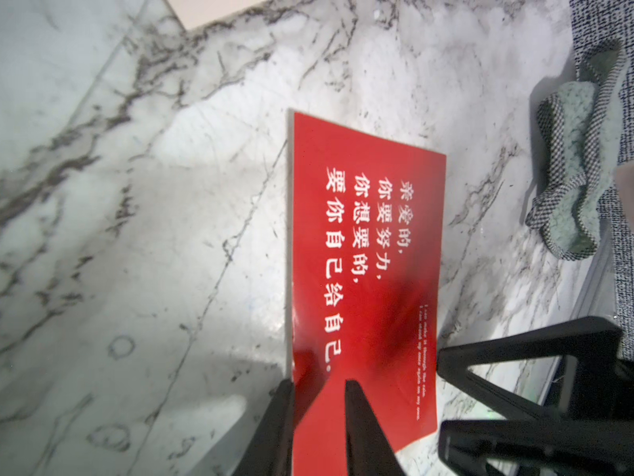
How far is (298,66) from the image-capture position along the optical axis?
0.085 meters

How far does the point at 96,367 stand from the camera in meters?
0.061

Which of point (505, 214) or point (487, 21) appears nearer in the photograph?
point (487, 21)

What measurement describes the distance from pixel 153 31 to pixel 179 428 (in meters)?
0.094

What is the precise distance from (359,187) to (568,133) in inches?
7.95

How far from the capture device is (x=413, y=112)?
117 mm

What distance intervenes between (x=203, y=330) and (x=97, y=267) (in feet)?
0.095

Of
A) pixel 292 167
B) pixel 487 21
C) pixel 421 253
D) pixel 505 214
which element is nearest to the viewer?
pixel 292 167

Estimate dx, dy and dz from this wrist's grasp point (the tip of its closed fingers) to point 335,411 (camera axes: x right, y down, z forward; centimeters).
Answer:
(0.8, 0.8, 0.3)

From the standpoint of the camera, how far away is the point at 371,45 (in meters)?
0.101

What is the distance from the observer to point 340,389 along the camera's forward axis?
0.325ft

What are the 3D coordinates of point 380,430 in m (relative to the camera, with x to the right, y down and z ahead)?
(0.017, 0.048, 0.070)

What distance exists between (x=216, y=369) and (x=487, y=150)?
0.172 metres

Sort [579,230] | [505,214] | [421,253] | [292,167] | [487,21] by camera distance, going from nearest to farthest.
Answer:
[292,167] → [421,253] → [487,21] → [505,214] → [579,230]

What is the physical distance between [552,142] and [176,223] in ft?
0.807

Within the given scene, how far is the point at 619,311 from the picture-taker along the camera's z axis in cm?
40.4

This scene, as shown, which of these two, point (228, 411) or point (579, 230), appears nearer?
point (228, 411)

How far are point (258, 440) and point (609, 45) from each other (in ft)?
1.267

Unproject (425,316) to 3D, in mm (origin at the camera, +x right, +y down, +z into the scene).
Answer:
(53, 36, 131)

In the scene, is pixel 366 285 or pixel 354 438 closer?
pixel 354 438

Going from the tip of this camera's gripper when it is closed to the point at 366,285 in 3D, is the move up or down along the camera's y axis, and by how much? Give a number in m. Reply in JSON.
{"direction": "up", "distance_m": 0.035}

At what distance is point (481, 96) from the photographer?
14.8 centimetres

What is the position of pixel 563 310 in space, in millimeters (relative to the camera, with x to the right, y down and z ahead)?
(247, 68, 267)

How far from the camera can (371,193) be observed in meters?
0.104

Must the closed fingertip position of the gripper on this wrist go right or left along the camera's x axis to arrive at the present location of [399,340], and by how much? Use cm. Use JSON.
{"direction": "right", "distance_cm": 3.8}

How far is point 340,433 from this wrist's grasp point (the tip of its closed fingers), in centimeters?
2.1

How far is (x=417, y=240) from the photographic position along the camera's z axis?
12.3cm
